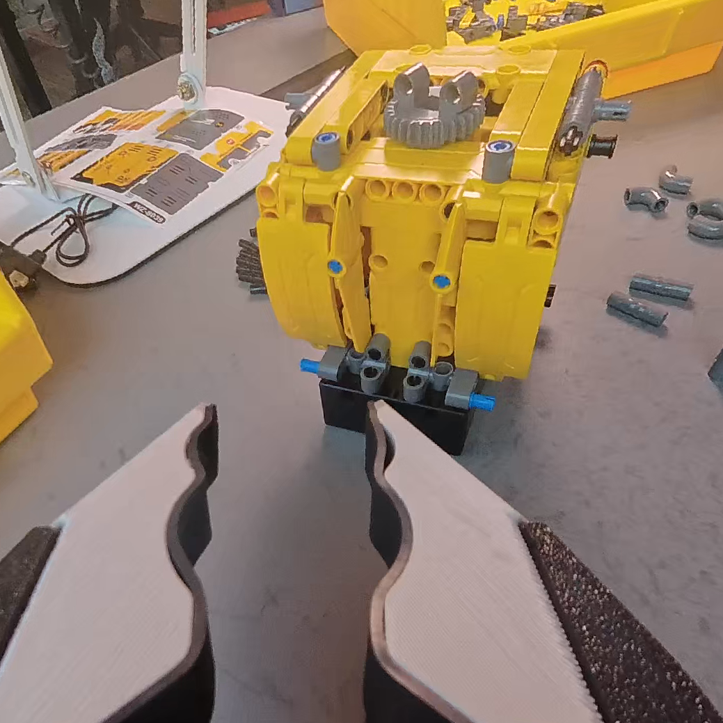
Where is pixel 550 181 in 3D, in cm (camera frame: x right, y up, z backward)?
(4.8, 4.4, -16.8)

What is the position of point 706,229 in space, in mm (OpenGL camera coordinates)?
(160, 56, -304)

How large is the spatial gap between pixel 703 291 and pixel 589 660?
0.251m

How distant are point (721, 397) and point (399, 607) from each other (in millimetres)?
206

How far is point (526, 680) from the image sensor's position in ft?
0.216

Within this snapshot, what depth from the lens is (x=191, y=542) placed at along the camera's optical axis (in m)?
0.093

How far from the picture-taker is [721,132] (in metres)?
0.381

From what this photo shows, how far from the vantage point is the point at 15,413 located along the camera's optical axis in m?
0.232

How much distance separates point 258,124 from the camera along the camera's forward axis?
0.426 metres

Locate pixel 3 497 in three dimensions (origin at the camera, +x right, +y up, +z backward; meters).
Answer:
(-0.150, -0.057, -0.211)

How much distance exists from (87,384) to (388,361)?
0.488ft

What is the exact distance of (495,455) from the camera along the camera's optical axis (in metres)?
0.218

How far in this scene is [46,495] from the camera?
0.212m

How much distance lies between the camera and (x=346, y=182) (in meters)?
0.175

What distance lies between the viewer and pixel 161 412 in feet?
0.798

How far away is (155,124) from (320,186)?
0.322 metres
